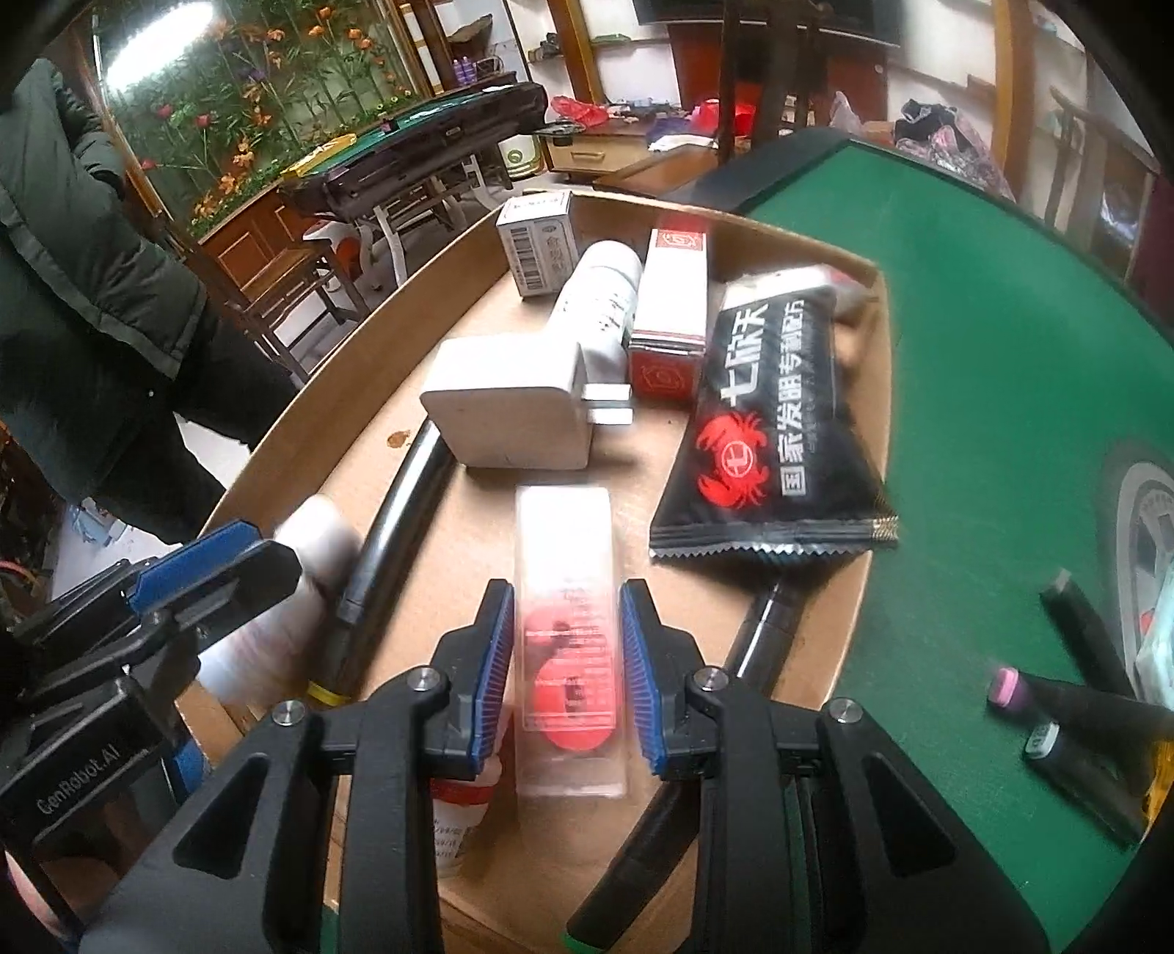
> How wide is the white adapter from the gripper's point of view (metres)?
0.064 metres
